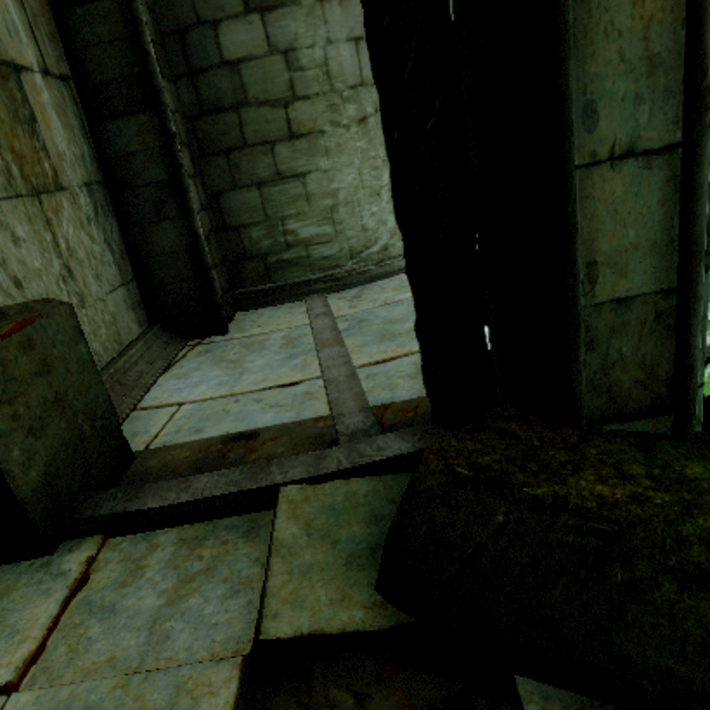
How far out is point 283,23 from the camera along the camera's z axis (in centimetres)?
576

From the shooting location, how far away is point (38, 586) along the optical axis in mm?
2198

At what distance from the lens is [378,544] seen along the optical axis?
200cm

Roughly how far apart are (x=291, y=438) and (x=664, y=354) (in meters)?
1.91

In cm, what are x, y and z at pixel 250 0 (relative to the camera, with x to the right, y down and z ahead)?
(-103, -343, 566)

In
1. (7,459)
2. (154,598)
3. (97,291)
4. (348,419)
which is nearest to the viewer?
(154,598)

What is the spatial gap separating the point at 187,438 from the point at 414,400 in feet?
4.79

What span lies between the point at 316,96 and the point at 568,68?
187 inches

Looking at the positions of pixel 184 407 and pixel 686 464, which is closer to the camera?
pixel 686 464

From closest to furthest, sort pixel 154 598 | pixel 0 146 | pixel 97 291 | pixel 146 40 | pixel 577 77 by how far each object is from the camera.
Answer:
1. pixel 577 77
2. pixel 154 598
3. pixel 0 146
4. pixel 97 291
5. pixel 146 40

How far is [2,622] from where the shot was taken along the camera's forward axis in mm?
2032

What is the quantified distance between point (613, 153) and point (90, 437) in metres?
2.70

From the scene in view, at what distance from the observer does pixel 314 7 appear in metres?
5.81

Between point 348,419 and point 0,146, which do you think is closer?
point 348,419

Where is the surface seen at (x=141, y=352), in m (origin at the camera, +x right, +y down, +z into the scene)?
(-1.93, -0.01, 5.00)

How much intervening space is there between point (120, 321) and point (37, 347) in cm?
252

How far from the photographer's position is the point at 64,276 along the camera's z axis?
14.1ft

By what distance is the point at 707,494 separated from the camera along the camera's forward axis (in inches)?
63.3

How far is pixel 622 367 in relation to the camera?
2.15m

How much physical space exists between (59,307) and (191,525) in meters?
1.35

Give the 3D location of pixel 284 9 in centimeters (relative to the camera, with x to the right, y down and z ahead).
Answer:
(-70, -339, 573)

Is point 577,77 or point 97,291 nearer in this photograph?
point 577,77

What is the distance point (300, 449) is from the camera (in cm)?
301
